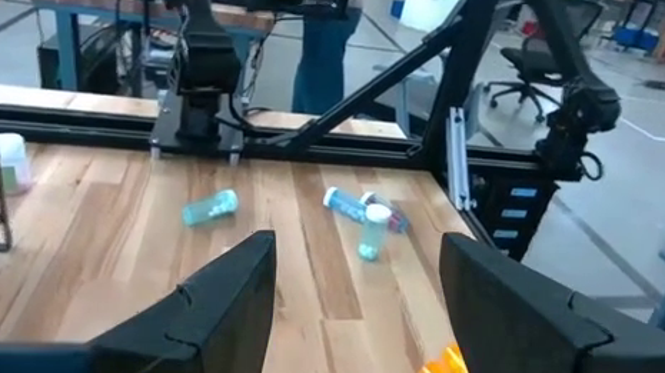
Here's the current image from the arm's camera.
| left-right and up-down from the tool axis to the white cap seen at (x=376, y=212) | Right 4.4 centimetres, down 15.2 centimetres. |
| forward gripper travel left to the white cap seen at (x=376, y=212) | 35.6 centimetres. |
